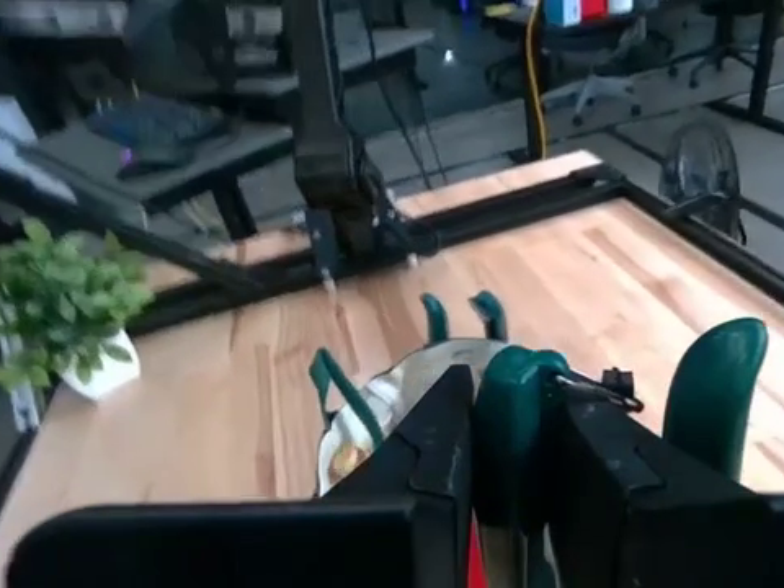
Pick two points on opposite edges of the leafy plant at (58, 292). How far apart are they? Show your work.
Real size ≈ 14.8 cm
Edge pixels: (39, 392), (71, 232)
Size in pixels = √((71 − 39)² + (392 − 232)²) = 163 px
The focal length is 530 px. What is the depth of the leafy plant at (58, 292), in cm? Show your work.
Depth = focal length × real size ÷ size in pixels = 530 × 14.8 ÷ 163 = 48.1 cm
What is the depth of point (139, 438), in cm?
48.6
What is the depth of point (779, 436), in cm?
39.8
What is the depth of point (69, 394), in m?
0.550
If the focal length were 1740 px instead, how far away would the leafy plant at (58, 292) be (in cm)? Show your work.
Depth = focal length × real size ÷ size in pixels = 1740 × 14.8 ÷ 163 = 158.0 cm
